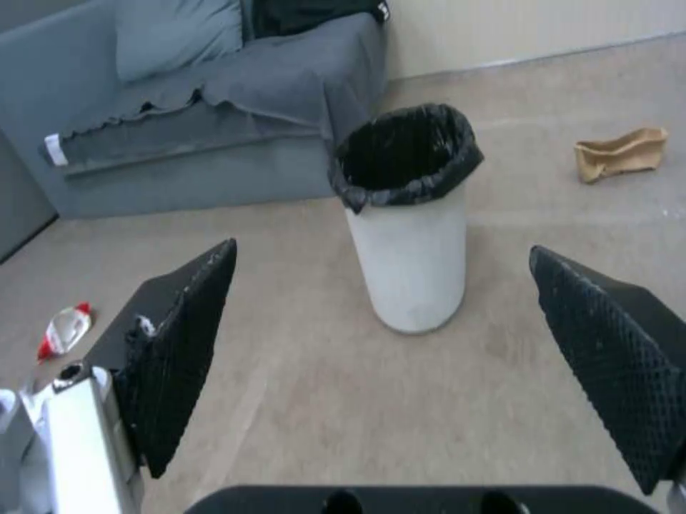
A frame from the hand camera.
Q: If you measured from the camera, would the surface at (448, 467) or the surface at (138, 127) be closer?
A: surface at (448, 467)
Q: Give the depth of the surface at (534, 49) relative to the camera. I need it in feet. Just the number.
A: 4.5
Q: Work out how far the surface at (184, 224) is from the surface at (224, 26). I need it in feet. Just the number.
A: 2.1
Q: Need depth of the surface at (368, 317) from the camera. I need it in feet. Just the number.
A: 2.4
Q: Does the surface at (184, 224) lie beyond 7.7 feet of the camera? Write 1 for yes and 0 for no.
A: 0
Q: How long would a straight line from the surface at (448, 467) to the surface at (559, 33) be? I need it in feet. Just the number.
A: 4.5
